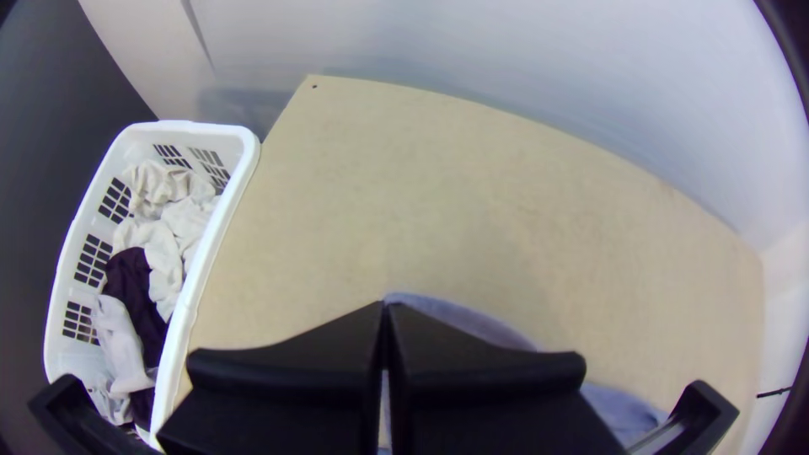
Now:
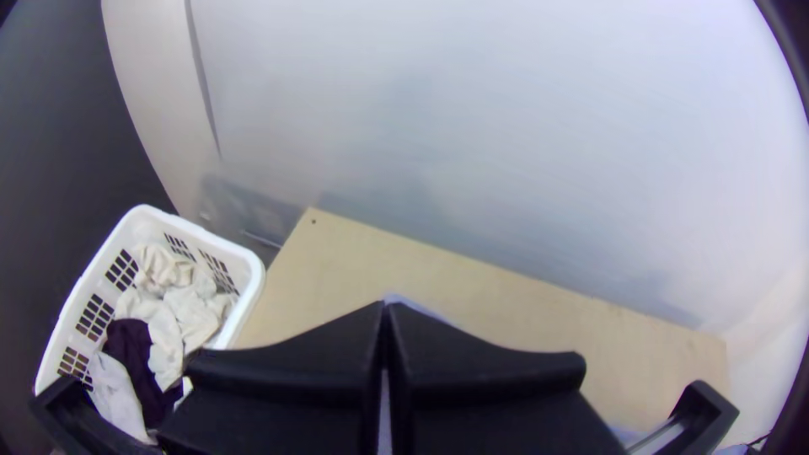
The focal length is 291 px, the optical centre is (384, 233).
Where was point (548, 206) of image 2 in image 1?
[582, 62]
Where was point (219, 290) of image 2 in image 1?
[217, 191]
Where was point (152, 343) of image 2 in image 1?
[150, 269]
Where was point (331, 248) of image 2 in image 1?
[337, 108]
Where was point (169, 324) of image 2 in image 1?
[167, 243]
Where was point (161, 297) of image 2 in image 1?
[158, 217]
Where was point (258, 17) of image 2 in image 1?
out of view
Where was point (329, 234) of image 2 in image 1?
[333, 96]
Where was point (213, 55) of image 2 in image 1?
out of view
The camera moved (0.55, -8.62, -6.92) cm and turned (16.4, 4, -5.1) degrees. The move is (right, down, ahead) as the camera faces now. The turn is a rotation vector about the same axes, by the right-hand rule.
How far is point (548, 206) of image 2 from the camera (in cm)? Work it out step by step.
Match in image 1: (582, 62)
Lens distortion: too large to triangulate
Estimated depth ≈ 46.0 cm
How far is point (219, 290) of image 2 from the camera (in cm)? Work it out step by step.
Match in image 1: (217, 191)
Lens distortion: too large to triangulate
Estimated depth ≈ 52.5 cm
